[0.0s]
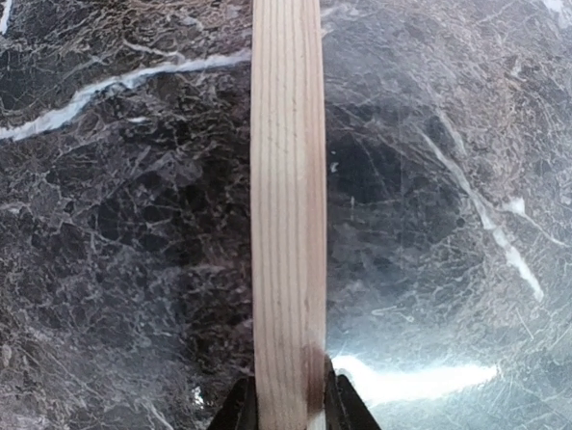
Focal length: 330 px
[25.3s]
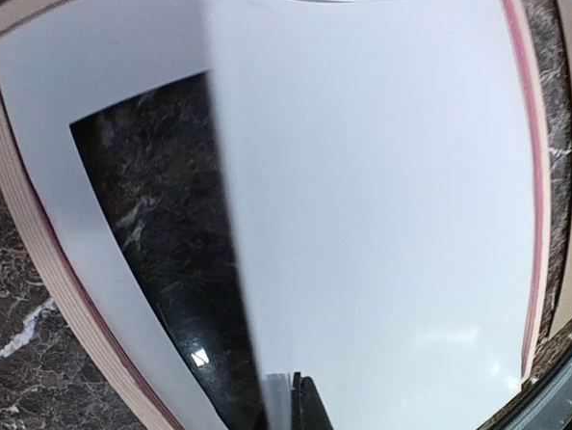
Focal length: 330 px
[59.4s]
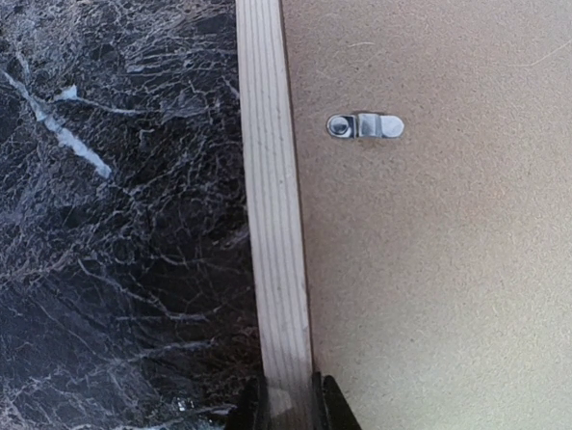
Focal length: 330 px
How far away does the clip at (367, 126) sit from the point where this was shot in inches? 4
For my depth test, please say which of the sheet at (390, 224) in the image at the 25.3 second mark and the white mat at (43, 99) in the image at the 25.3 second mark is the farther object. sheet
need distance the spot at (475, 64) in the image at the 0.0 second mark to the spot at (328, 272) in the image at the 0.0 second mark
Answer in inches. 4
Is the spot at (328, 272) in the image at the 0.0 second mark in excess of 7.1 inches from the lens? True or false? false
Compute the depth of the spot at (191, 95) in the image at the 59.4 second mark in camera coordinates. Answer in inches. 4
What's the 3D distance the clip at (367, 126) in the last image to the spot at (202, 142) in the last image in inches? 2
